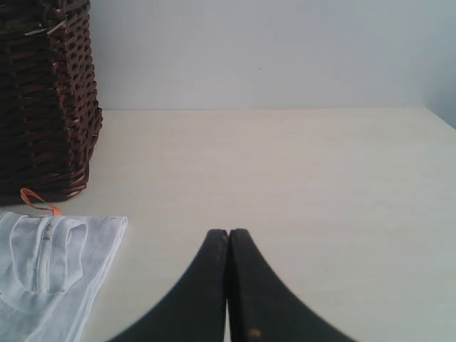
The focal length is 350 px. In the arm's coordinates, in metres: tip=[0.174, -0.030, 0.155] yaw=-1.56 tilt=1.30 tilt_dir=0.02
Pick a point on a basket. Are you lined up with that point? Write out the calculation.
Basket: at (43, 100)
Spot straight below the gripper: below the picture
Error right in the picture ≈ -0.190 m
Error up in the picture ≈ 0.259 m
Picture right, in the arm's axes = (cos(yaw), sin(yaw)) = (cos(-1.56), sin(-1.56)) = (0.011, -1.000)
Picture up, in the arm's axes = (-sin(yaw), cos(yaw)) = (1.000, 0.011)
Move = error right × picture right + error up × picture up = -0.190 × (0.011, -1.000) + 0.259 × (1.000, 0.011) = (0.257, 0.193) m
Target = tip + move = (0.174, -0.030) + (0.257, 0.193) = (0.431, 0.163) m
Length of the move = √(0.257² + 0.193²) = 0.321 m
Lined up (within 0.02 m)? 0.321 ≥ 0.02, so no
